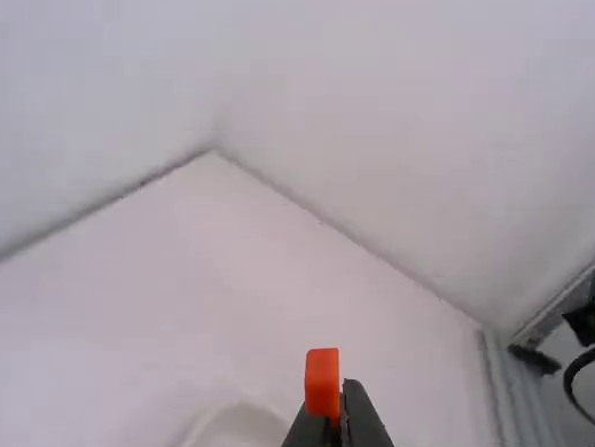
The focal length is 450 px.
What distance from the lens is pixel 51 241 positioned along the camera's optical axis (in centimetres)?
53.6

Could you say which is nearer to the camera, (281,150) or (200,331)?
(200,331)

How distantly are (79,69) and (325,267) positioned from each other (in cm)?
49.0

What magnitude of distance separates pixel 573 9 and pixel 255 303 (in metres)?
0.697

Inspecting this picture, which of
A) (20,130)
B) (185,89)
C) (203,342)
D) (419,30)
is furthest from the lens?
(419,30)

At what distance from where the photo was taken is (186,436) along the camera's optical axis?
42.2 cm

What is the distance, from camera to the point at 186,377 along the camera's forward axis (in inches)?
18.68

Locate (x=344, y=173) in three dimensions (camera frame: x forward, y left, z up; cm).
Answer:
(91.3, -9.6, 10.1)

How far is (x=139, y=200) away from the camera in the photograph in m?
0.686

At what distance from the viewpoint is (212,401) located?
0.466 meters

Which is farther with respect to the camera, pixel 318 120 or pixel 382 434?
pixel 318 120

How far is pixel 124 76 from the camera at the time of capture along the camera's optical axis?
533 mm

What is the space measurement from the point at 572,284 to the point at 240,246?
25.48 inches

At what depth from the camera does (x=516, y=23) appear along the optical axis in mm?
742

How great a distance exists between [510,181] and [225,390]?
25.72 inches

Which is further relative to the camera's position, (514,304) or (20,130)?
(514,304)

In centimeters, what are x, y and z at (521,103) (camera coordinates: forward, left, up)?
(78.2, -40.2, 21.6)

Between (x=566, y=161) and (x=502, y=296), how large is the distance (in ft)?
0.993

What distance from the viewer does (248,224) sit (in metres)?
0.790

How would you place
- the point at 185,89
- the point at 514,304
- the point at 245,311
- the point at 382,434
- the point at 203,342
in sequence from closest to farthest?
the point at 382,434, the point at 203,342, the point at 245,311, the point at 185,89, the point at 514,304

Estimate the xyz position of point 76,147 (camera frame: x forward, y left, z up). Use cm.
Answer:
(52.6, 24.8, 8.5)

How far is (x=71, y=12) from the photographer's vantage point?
0.410 m

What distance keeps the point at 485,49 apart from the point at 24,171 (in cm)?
71.6
